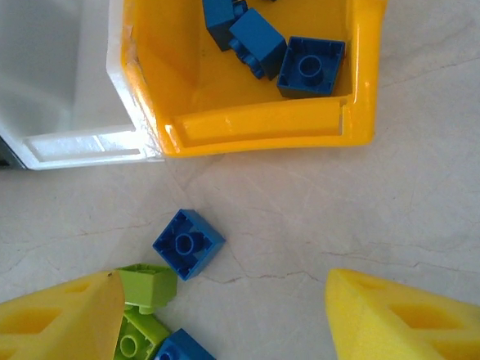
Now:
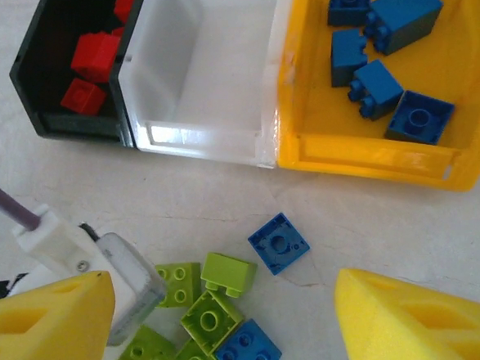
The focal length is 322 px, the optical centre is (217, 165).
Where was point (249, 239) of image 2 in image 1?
[154, 245]
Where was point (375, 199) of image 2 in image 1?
[286, 169]
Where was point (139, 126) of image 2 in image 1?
[19, 145]
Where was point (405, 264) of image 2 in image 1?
[328, 237]
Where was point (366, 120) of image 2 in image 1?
[263, 81]
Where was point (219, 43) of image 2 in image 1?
[103, 29]
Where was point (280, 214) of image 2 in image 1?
[180, 211]
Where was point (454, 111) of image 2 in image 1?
[345, 49]
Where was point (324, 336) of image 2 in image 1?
[255, 334]
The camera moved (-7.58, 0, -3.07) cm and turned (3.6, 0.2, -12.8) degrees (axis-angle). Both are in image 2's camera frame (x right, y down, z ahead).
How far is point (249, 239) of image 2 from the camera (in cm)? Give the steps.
In image 1: (154, 245)
Lens distortion: small
Corrected for the turn = (154, 245) rotated by (-3.6, -0.2, 12.8) degrees = (133, 250)
Shift in x = 133 − 249 = -116 px
Pixels from centre = 133 − 217 = -84 px
Depth = (focal length × move right − pixels from centre × move ahead) / shift = (322 × (-7.58) − (-84) × (-3.07)) / (-116) = (-2440.76 − 257.88) / (-116) = -2698.64 / (-116) = 23.3 cm
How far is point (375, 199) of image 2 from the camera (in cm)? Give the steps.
In image 1: (286, 169)
Lens distortion: small
Corrected for the turn = (286, 169) rotated by (-3.6, -0.2, 12.8) degrees = (280, 204)
Shift in x = 280 − 375 = -95 px
Pixels from centre = 280 − 217 = 63 px
Depth = (focal length × move right − pixels from centre × move ahead) / shift = (322 × (-7.58) − 63 × (-3.07)) / (-95) = (-2440.76 − (-193.41)) / (-95) = -2247.35 / (-95) = 23.7 cm
